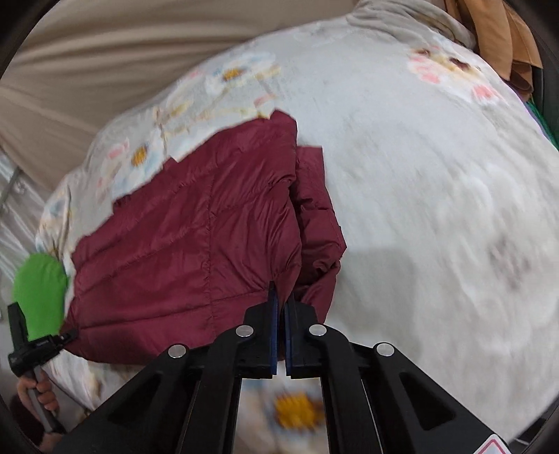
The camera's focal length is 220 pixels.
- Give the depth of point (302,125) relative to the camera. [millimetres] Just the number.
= 284
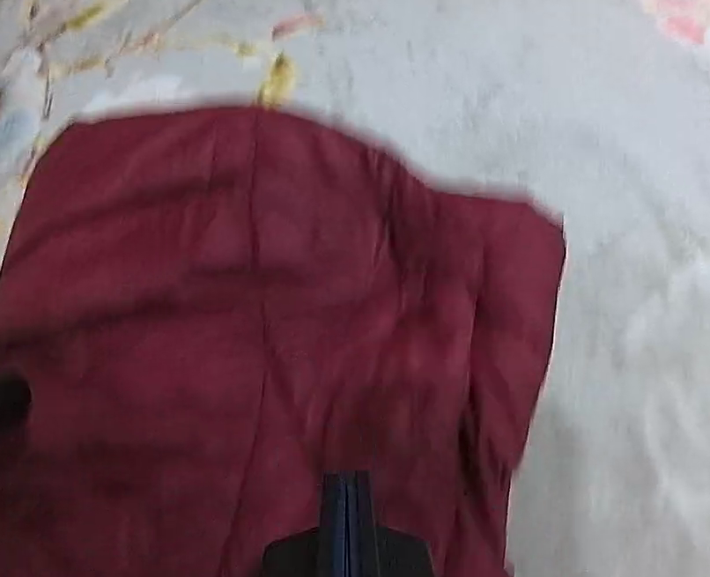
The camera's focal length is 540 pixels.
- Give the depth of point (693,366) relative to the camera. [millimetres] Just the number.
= 234
